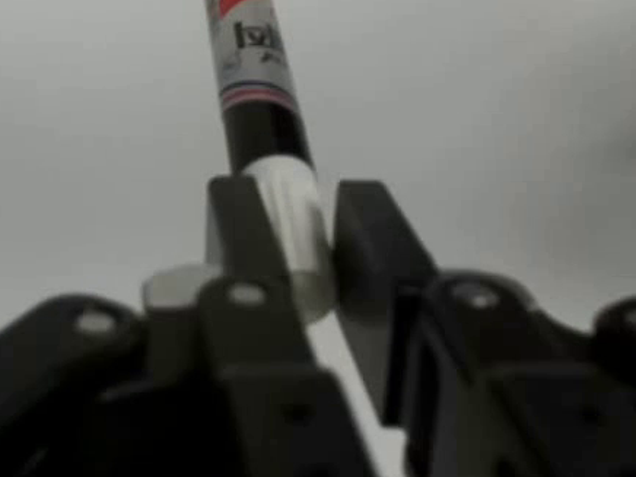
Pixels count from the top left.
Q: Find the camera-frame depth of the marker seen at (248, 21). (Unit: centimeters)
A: 20.7cm
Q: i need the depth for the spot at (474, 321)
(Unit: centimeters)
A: 12.9cm
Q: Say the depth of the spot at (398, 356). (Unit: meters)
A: 0.145m
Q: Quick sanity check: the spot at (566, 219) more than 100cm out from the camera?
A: no
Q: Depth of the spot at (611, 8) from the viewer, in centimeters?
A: 42.9cm
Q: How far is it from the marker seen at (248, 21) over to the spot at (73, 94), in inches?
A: 12.2in
